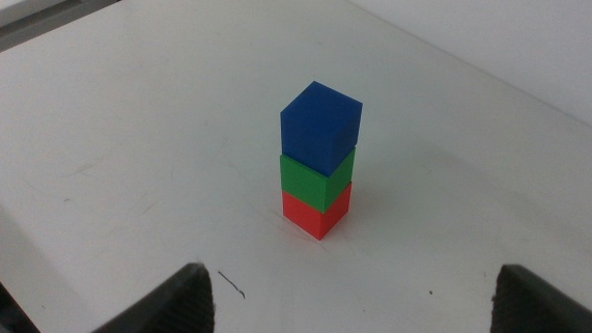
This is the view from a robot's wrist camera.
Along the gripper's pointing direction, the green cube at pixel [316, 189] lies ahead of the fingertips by 28.9 centimeters.
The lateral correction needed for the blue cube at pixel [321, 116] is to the left.
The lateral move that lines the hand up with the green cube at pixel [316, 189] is 1.8 centimeters left.
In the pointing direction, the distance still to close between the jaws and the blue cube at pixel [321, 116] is 27.2 centimeters.
